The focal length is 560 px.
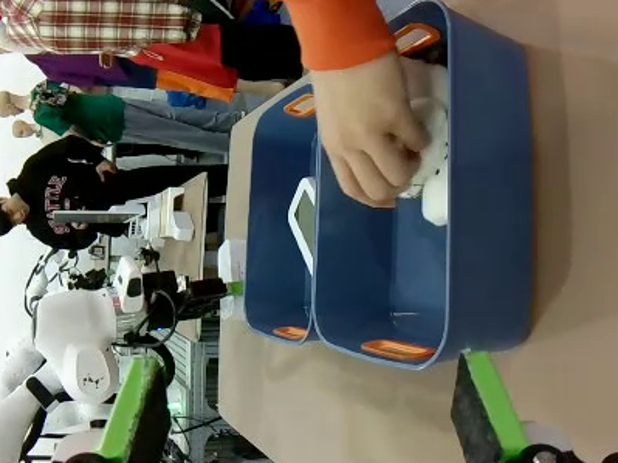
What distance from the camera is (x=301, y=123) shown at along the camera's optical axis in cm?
71.4

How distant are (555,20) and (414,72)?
0.129 meters

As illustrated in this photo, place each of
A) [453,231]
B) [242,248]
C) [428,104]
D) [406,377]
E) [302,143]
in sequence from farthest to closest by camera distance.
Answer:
[242,248]
[302,143]
[406,377]
[428,104]
[453,231]

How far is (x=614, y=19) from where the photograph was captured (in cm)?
34.3

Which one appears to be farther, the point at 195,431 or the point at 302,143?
the point at 195,431

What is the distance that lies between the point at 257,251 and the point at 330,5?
389mm

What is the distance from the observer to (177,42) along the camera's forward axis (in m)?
1.730

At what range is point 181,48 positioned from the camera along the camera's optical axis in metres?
1.777

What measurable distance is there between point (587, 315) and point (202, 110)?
3.351 metres

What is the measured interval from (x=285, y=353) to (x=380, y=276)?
1.015 ft

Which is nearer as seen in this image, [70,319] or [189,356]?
[70,319]

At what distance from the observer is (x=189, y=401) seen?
1970 millimetres

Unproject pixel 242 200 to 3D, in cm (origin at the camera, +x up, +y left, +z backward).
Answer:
(5.7, 12.3, -103.3)

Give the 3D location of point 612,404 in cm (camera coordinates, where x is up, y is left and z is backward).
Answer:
(-11.7, -20.5, -32.7)

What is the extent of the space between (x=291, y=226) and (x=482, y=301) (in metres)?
0.342

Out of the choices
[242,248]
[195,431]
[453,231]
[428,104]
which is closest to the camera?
[453,231]

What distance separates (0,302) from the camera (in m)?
4.456

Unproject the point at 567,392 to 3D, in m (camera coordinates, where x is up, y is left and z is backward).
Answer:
(-0.116, -0.187, -0.365)

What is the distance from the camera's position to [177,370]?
7.044ft

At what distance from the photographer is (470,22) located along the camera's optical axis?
39.0 centimetres

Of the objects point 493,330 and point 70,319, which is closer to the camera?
point 493,330

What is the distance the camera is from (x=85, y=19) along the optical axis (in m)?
1.562

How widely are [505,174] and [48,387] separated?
29.62 inches
